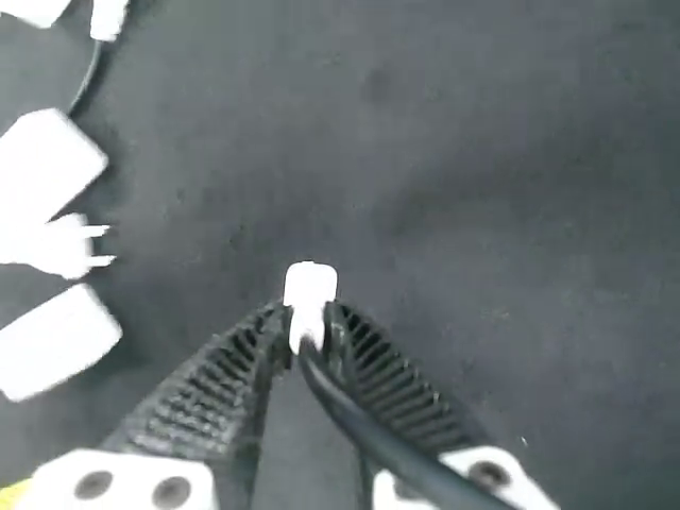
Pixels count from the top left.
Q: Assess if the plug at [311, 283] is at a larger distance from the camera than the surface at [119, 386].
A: nope
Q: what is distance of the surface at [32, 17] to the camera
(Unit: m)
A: around 0.182 m
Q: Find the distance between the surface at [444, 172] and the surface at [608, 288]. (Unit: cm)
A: around 7.7 cm
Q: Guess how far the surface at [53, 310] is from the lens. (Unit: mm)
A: around 206 mm
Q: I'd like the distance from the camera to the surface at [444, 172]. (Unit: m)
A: around 0.186 m
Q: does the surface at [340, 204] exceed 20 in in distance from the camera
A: nope
